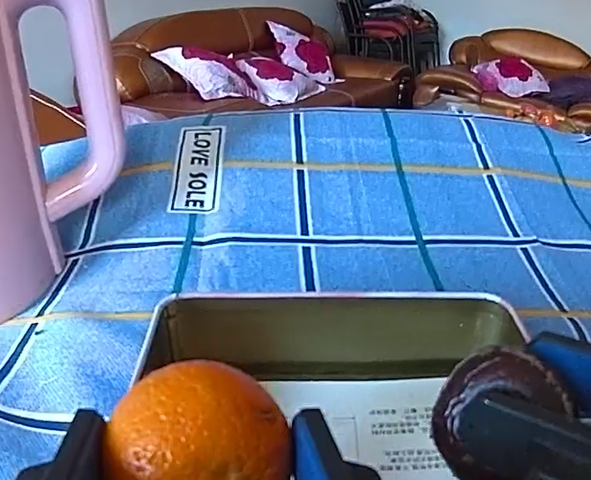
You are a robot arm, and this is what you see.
The surface at (301,325): less than 20 inches from camera? Return JSON. -> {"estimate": true}
What's the distance to the surface at (377,254) from the camera position, in inches? Return JSON. -> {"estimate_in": 13}
camera to the surface at (304,214) distance pls
Answer in inches. Return JSON. -> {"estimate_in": 14}
How long would a straight line from the surface at (304,214) to the surface at (140,310) be, in inches? Return JSON. -> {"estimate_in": 5}
Please estimate how far the surface at (314,461) lies from the surface at (243,13). Answer in inches. Return JSON. -> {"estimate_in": 126}
Can you measure the surface at (533,39) to the surface at (377,254), in inches? Return JSON. -> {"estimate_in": 151}
